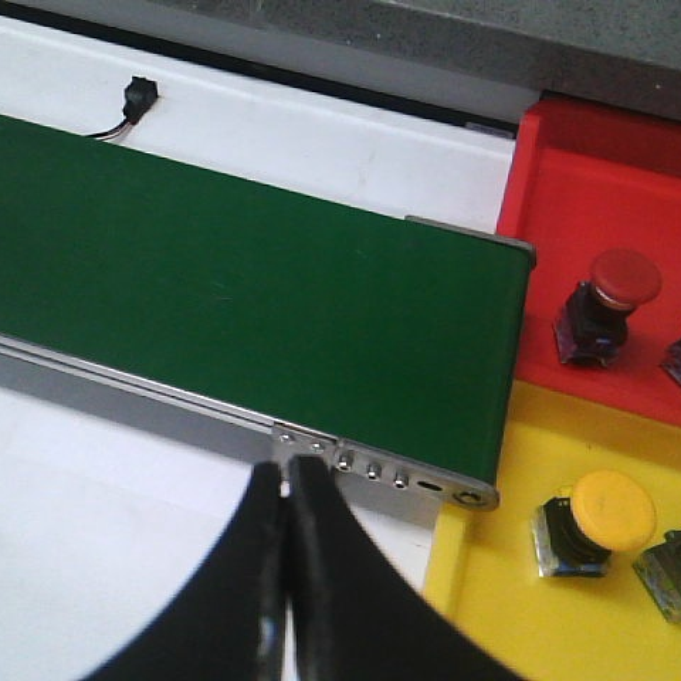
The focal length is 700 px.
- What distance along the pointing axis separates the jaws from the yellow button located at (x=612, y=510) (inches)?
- Roughly 6.7in.
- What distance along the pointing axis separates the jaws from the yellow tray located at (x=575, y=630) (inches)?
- Roughly 7.1in.
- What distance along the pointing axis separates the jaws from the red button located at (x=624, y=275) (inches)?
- Roughly 10.6in.
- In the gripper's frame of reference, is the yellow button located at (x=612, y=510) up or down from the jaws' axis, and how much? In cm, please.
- 11.8cm down.
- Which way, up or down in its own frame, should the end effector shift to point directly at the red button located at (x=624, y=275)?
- Down.
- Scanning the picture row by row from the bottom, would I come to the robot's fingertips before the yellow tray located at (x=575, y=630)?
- No.
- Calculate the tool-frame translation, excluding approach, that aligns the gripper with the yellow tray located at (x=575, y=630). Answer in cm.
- 14.1cm right, 19.8cm down.
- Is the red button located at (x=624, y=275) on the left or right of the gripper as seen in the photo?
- Right.
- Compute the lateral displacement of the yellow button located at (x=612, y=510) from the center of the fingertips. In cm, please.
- 14.2cm right.
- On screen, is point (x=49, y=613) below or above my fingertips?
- Below.
